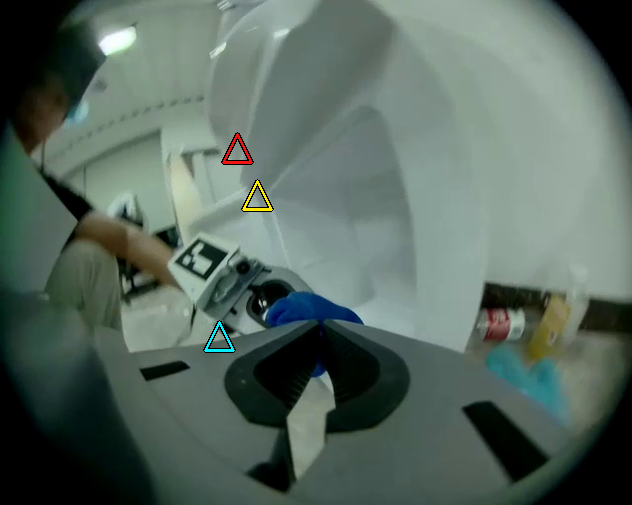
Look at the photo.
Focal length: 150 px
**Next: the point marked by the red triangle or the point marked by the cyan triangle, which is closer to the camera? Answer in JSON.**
{"answer": "point marked by the red triangle"}

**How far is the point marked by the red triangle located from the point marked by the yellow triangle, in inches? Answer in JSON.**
{"answer_in": 4.4}

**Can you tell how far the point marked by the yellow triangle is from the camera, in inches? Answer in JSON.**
{"answer_in": 10.4}

